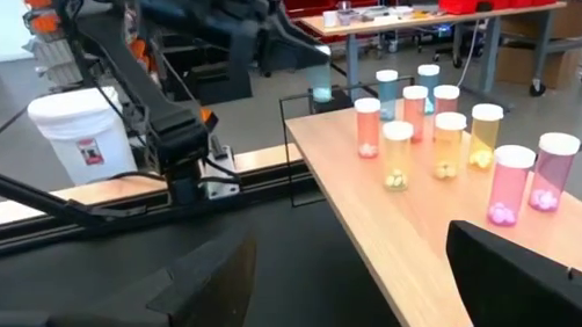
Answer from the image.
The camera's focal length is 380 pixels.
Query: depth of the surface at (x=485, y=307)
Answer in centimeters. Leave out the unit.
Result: 8.3
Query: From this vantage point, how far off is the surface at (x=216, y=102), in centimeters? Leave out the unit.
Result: 369.2
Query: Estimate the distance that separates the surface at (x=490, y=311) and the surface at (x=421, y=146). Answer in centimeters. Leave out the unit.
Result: 35.7
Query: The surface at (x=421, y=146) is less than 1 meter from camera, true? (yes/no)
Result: Yes.
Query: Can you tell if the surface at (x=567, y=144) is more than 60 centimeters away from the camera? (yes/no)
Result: No.
